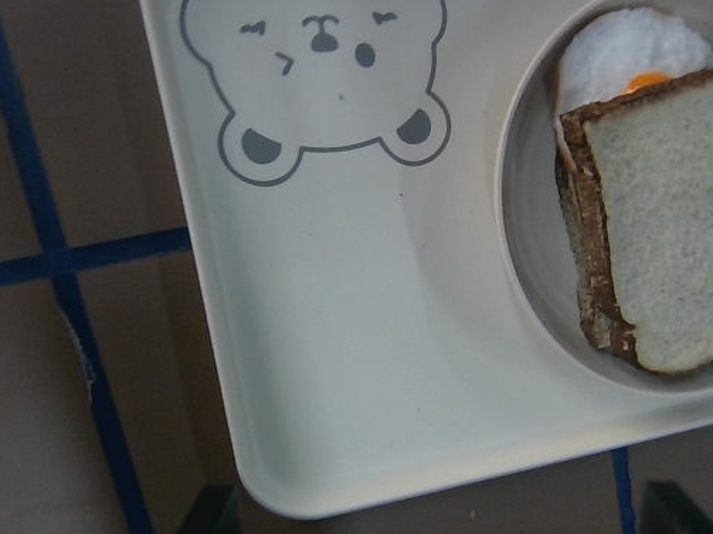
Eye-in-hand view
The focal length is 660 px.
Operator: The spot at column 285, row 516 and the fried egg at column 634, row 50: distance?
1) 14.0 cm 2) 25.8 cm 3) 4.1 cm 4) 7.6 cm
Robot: 2
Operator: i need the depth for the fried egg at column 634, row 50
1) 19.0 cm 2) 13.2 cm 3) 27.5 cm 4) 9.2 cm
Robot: 3
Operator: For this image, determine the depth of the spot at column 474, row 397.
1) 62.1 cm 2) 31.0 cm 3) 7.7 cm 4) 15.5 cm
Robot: 2
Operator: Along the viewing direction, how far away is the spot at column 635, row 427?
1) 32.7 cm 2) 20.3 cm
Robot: 1
